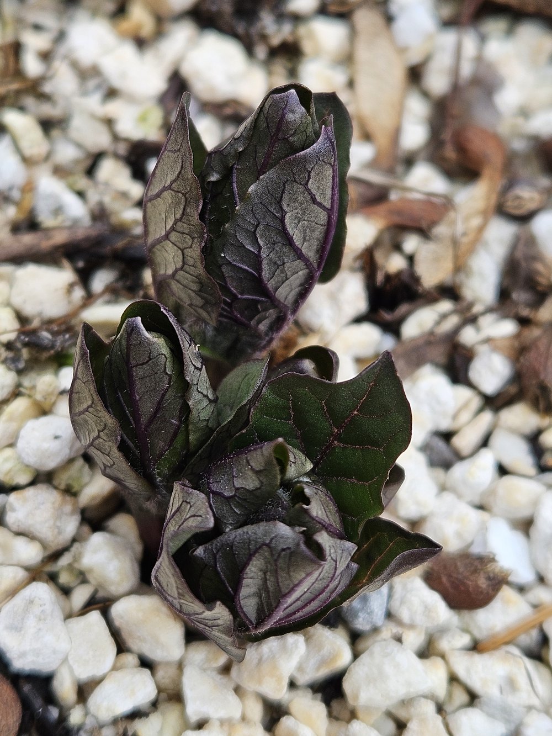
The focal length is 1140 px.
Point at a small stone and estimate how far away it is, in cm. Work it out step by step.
Position in the image: (223, 70)
Edge pixels: (187, 51), (265, 93)
Apparent span = √((265 - 187)² + (93 - 51)²) = 89 px
True span ≈ 1.4 cm
Distance from the camera = focal length × true span / apparent span = 1140 × 1.4 / 89 = 17.9 cm
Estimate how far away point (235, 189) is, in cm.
13.3
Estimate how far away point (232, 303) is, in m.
0.14
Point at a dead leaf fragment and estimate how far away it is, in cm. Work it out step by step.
Position in the image: (466, 209)
Edge pixels: (434, 285), (492, 132)
Apparent span = √((492 - 434)² + (285 - 132)²) = 164 px
True span ≈ 2.6 cm
Distance from the camera = focal length × true span / apparent span = 1140 × 2.6 / 164 = 18.1 cm
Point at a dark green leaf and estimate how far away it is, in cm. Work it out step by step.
Position in the image: (179, 229)
Edge pixels: (183, 97), (185, 322)
Apparent span = √((185 - 183)² + (322 - 97)²) = 225 px
True span ≈ 2.6 cm
Distance from the camera = focal length × true span / apparent span = 1140 × 2.6 / 225 = 13.2 cm
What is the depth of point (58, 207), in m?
0.17
